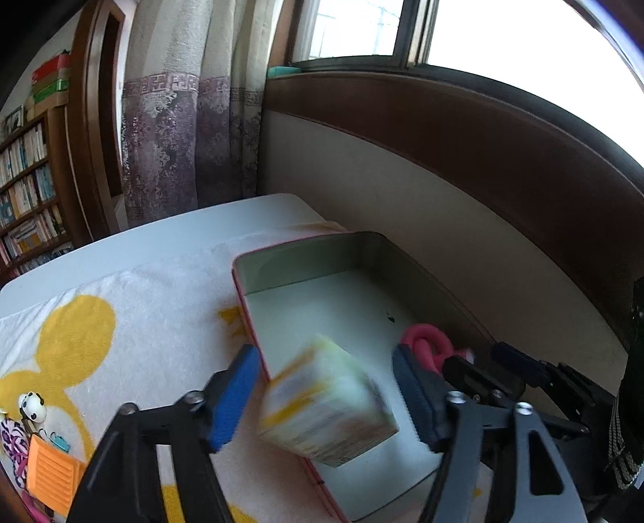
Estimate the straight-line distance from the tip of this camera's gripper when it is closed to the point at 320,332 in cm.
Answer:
11.1

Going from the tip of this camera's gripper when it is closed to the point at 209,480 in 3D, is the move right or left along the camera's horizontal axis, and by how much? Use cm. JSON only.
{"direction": "left", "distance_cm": 2.8}

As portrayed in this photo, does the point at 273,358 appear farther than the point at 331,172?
No

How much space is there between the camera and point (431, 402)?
0.234 ft

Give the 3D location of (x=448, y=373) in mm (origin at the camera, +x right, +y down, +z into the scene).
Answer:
(80, 59, 139)

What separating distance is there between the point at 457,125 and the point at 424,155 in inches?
2.48

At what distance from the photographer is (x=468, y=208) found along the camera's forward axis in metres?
0.23

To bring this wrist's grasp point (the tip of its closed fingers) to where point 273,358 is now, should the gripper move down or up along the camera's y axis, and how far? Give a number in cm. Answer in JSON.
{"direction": "down", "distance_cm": 3.3}

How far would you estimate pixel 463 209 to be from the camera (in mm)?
242

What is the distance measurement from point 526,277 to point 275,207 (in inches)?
16.24

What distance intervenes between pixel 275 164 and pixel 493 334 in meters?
0.70

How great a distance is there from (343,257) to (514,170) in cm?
22.0

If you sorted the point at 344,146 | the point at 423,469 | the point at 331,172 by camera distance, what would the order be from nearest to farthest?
the point at 423,469 → the point at 344,146 → the point at 331,172

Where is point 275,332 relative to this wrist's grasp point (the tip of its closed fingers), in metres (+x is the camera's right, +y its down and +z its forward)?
(-0.049, 0.013, 0.103)

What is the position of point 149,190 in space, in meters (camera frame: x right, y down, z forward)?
(-0.452, -0.236, 0.488)

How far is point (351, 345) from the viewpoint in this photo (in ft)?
0.76

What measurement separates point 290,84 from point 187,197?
0.40m

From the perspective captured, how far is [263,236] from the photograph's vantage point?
0.36 metres

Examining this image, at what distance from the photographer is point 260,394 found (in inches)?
7.32

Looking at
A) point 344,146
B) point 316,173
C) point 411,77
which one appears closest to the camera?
point 411,77

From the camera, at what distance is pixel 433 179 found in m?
0.26

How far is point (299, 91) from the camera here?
446 millimetres

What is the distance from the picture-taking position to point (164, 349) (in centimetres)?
19.8

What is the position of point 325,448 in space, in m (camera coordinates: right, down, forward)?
(0.000, 0.075, 0.095)

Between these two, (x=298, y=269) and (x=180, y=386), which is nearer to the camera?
(x=180, y=386)

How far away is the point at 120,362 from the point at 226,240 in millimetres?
227

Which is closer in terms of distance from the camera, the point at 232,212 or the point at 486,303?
the point at 486,303
